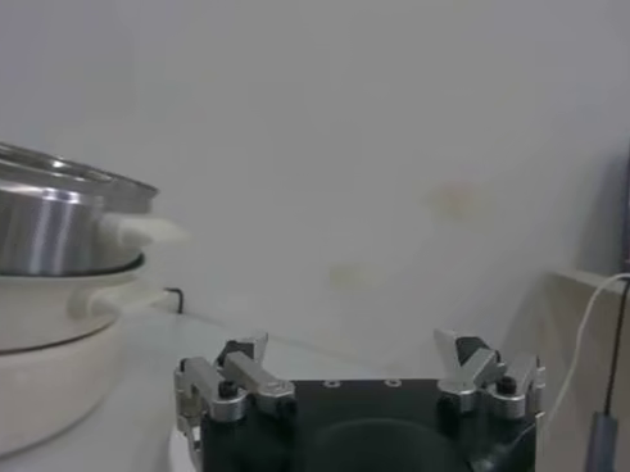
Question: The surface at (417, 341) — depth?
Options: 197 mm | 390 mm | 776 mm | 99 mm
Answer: 776 mm

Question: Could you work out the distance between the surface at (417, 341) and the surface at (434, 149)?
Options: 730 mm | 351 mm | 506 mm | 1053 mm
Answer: 351 mm

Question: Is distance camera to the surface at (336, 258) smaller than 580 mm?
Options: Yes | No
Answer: No

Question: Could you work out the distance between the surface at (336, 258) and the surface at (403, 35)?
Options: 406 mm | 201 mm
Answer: 406 mm

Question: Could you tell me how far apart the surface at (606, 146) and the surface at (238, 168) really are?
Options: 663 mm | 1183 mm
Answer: 663 mm

